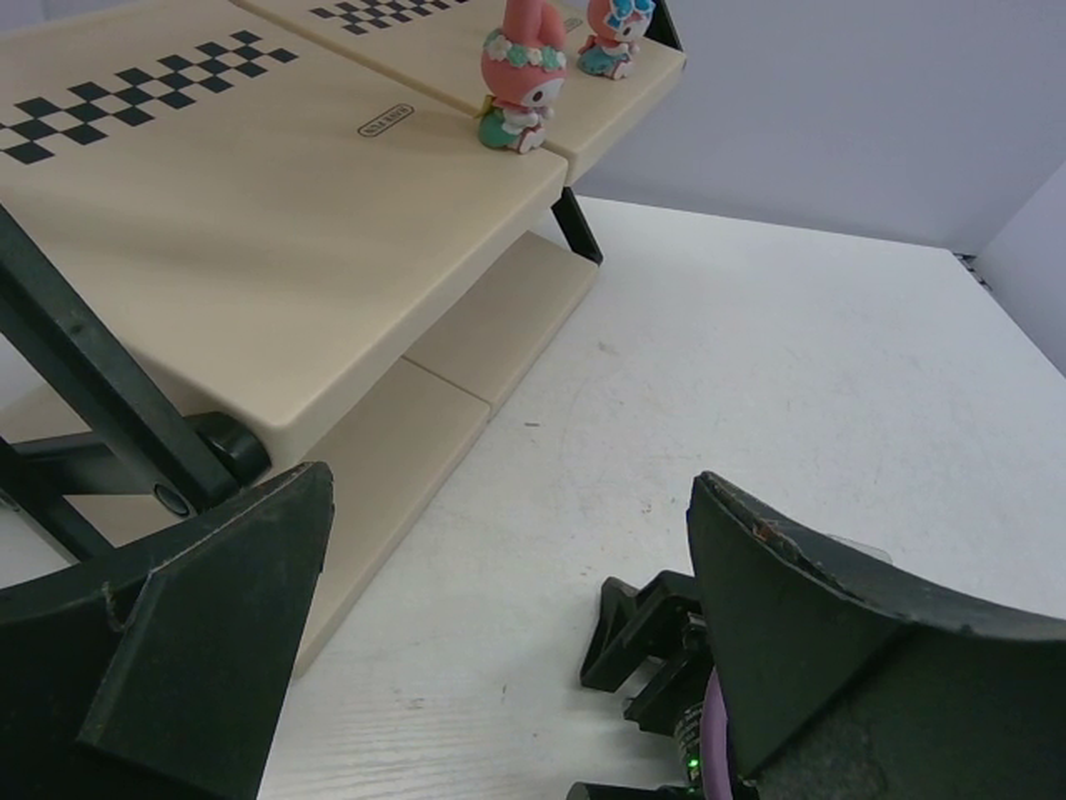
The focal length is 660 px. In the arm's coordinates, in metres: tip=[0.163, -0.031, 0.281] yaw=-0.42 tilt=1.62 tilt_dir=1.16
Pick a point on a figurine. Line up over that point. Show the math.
Figurine: at (523, 62)
Spot straight below the gripper: (390, 772)
Error right in the picture ≈ -0.002 m
Error up in the picture ≈ 0.228 m
Picture right, in the arm's axes = (cos(yaw), sin(yaw)) = (cos(-0.42), sin(-0.42)) = (0.913, -0.408)
Picture up, in the arm's axes = (-sin(yaw), cos(yaw)) = (0.408, 0.913)
Move = error right × picture right + error up × picture up = -0.002 × (0.913, -0.408) + 0.228 × (0.408, 0.913) = (0.091, 0.209) m
Target = tip + move = (0.163, -0.031) + (0.091, 0.209) = (0.254, 0.178) m
Length of the move = √(0.091² + 0.209²) = 0.228 m
Lined up already (within 0.02 m)? 0.228 ≥ 0.02, so no
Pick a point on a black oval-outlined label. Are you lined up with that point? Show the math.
Black oval-outlined label: at (390, 117)
Spot straight below the gripper: (390, 772)
Error right in the picture ≈ -0.060 m
Error up in the picture ≈ 0.246 m
Picture right, in the arm's axes = (cos(yaw), sin(yaw)) = (cos(-0.42), sin(-0.42)) = (0.913, -0.408)
Picture up, in the arm's axes = (-sin(yaw), cos(yaw)) = (0.408, 0.913)
Move = error right × picture right + error up × picture up = -0.060 × (0.913, -0.408) + 0.246 × (0.408, 0.913) = (0.046, 0.249) m
Target = tip + move = (0.163, -0.031) + (0.046, 0.249) = (0.209, 0.218) m
Length of the move = √(0.046² + 0.249²) = 0.253 m
Lined up (within 0.02 m)? 0.253 ≥ 0.02, so no
